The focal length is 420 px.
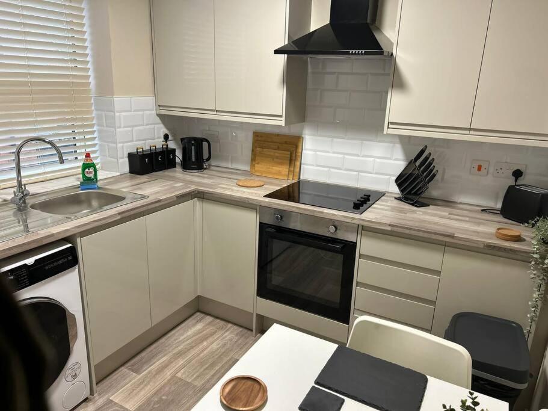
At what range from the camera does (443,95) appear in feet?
6.77

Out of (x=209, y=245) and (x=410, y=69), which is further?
(x=209, y=245)

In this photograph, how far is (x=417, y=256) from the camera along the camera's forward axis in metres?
2.04

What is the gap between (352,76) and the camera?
2.55 m

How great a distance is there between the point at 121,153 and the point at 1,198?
0.81 meters

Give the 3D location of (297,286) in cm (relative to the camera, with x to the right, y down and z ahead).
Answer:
(14, 48, 246)

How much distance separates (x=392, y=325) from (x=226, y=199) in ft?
4.52

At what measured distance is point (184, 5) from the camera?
8.79 ft

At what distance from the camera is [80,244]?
1.92 meters

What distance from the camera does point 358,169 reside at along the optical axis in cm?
269

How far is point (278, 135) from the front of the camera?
2.90 m

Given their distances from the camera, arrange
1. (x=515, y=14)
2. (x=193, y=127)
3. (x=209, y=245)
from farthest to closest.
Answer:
(x=193, y=127), (x=209, y=245), (x=515, y=14)

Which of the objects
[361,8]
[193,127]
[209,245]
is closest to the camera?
[361,8]

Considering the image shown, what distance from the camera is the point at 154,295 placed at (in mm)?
2465

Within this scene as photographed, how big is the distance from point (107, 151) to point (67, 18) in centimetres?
84

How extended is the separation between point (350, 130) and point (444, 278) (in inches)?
43.5

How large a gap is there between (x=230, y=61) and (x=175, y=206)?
967 millimetres

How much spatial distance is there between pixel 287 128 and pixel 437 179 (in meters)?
1.04

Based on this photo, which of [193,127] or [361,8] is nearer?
[361,8]

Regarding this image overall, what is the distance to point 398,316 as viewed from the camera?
2.17m

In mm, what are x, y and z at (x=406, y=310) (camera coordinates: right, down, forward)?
(686, 543, 2143)

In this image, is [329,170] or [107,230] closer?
[107,230]

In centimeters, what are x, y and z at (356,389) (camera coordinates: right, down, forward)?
(23, 50, 114)
